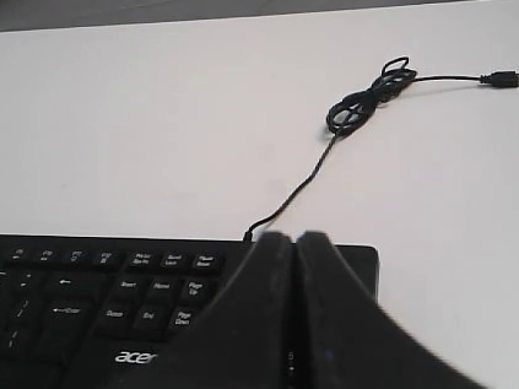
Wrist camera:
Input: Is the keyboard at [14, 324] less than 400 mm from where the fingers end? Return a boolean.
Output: true
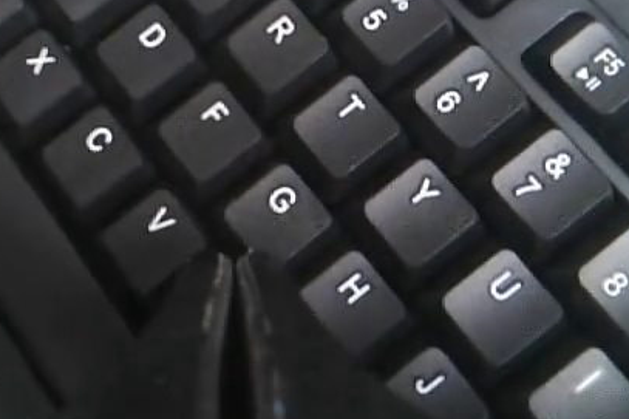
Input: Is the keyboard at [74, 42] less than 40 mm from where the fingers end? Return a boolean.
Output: false
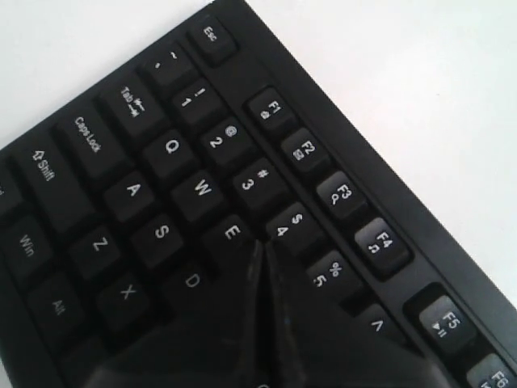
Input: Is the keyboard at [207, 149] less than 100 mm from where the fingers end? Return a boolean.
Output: true
